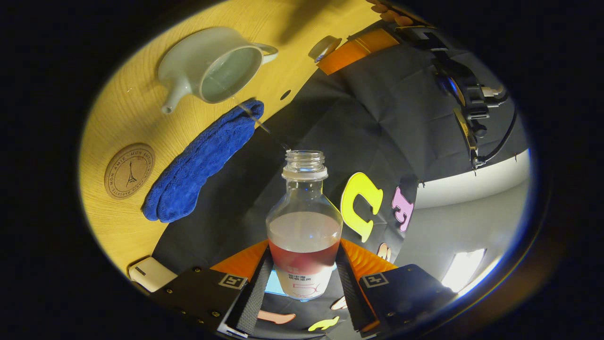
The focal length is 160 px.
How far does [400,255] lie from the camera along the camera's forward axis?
163.6 cm

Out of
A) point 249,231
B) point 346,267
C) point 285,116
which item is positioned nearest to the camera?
point 346,267

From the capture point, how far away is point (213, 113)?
20.6cm

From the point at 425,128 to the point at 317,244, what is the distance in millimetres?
1021

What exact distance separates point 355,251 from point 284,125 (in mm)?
580

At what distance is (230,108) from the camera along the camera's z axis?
0.817ft

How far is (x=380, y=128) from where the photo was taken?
0.882m

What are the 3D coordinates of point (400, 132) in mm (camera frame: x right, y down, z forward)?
(640, -305, 795)

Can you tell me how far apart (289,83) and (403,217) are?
1.177 meters

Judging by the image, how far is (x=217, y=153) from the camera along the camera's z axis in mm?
277

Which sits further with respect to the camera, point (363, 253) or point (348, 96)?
point (348, 96)

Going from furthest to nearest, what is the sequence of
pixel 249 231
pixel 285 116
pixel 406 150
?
pixel 406 150 > pixel 285 116 > pixel 249 231

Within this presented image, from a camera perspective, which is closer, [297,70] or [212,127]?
[212,127]

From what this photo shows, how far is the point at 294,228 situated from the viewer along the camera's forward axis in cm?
9.6

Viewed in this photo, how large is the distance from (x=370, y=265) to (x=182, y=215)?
1.216 feet

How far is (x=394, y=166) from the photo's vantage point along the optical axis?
2.988 ft

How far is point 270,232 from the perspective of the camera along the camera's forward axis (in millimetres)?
104

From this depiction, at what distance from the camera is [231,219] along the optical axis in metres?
0.424

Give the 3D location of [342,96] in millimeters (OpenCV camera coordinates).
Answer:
(225, -490, 718)

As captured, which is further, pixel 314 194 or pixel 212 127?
pixel 212 127

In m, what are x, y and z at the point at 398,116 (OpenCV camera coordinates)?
(0.571, -0.388, 0.702)

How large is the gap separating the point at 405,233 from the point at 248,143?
1292mm

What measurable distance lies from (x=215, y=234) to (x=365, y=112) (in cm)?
104.3
